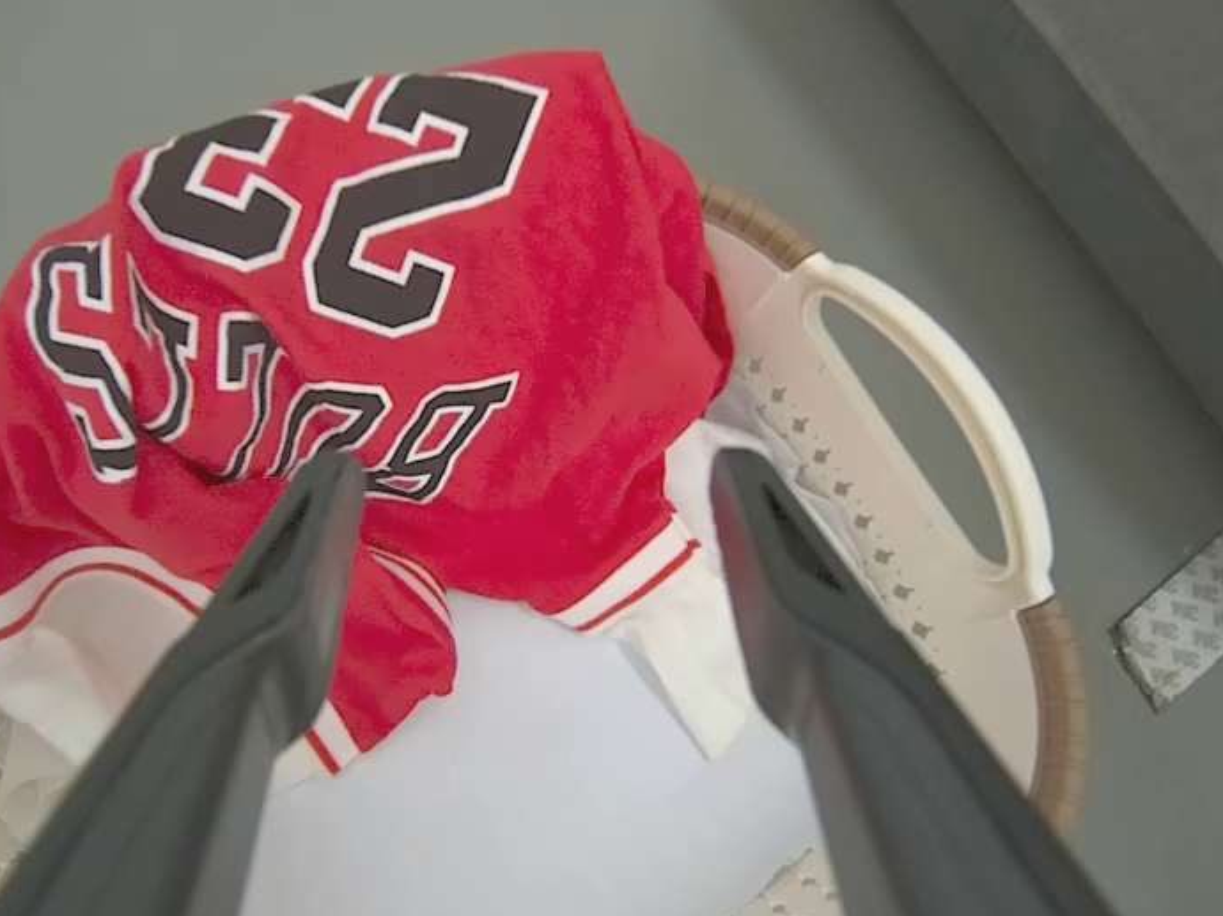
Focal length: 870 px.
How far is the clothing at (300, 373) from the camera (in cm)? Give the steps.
Actual size ≈ 17.8 cm
Edges: (177, 138), (453, 664)
Size in the image = √((453 - 177)² + (664 - 138)²) = 594 px
Depth = focal length · actual size / size in the image = 870 · 17.8 / 594 = 26.1 cm
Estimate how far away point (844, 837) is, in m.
0.07
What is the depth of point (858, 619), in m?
0.08
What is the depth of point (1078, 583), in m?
0.40
